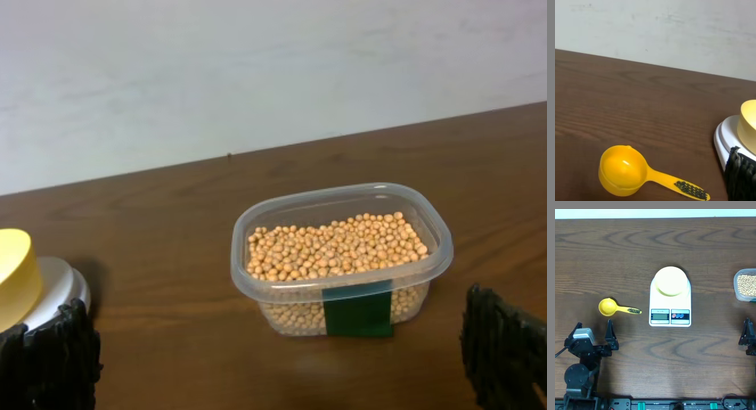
How much must you move, and which ways, to put your fingers on the bright yellow scoop at (625, 170)? Answer: 1.5 centimeters to the left, 13.9 centimeters down, 12.3 centimeters forward.
With 8 centimeters more along my pointing direction, would I still be short of the white scale at (722, 144)? Write 1 for yes and 0 for no. Answer: 1
lateral offset of the white scale at (722, 144) from the gripper fingers? Answer: 14.3 centimeters to the right.
